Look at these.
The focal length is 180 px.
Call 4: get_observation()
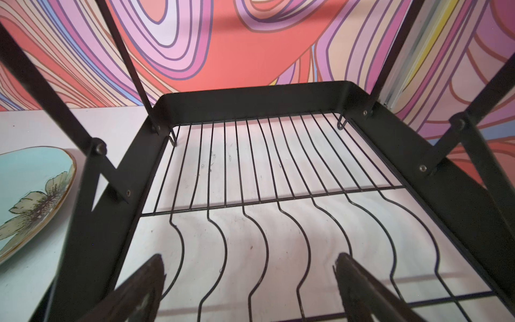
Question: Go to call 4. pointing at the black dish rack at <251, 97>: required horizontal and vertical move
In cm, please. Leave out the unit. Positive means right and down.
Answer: -0.3, -4.8

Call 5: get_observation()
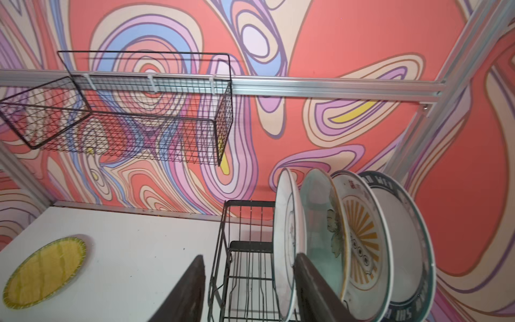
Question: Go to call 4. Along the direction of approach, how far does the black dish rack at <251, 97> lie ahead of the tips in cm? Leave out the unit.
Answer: 21.3

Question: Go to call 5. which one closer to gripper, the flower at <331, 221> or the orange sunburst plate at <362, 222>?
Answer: flower

